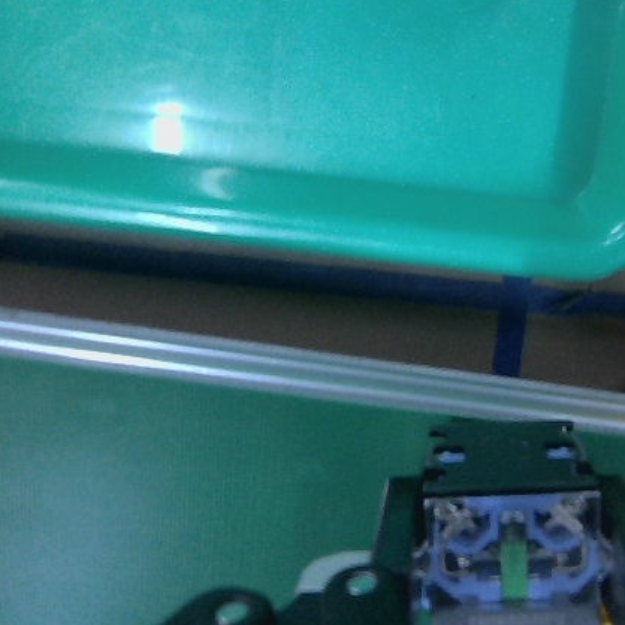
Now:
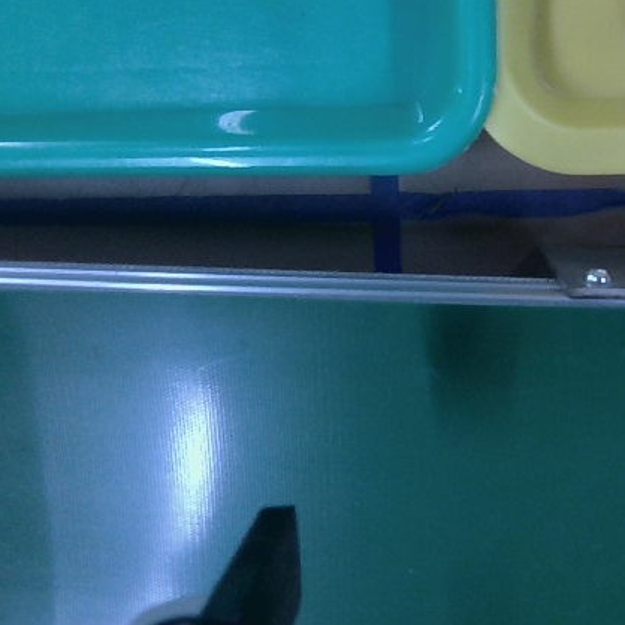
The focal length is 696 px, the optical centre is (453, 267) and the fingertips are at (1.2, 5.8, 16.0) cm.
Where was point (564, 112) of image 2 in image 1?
out of view
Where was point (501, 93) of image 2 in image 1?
out of view
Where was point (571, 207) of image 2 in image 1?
out of view
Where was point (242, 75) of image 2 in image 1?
[403, 150]
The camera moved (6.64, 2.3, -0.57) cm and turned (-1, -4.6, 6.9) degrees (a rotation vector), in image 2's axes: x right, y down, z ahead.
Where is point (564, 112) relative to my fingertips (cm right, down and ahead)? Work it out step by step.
Match in image 1: out of view, so can't triangulate
Depth: about 21.9 cm
Right of the camera = (x - centre x) * depth / focal length = (564 - 453) * 21.9 / 696 = 3.5 cm
Down from the camera = (y - centre y) * depth / focal length = (112 - 267) * 21.9 / 696 = -4.9 cm
From the fingertips = (right, down, depth) - fingertips = (3.5, -4.9, 21.9) - (1.2, 5.8, 16.0) = (2.3, -10.7, 5.9) cm
Between the fingers? no
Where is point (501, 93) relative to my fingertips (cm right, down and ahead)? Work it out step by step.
Match in image 1: out of view, so can't triangulate
Depth: about 20.7 cm
Right of the camera = (x - centre x) * depth / focal length = (501 - 453) * 20.7 / 696 = 1.4 cm
Down from the camera = (y - centre y) * depth / focal length = (93 - 267) * 20.7 / 696 = -5.2 cm
From the fingertips = (right, down, depth) - fingertips = (1.4, -5.2, 20.7) - (1.2, 5.8, 16.0) = (0.2, -11.0, 4.7) cm
Between the fingers? no
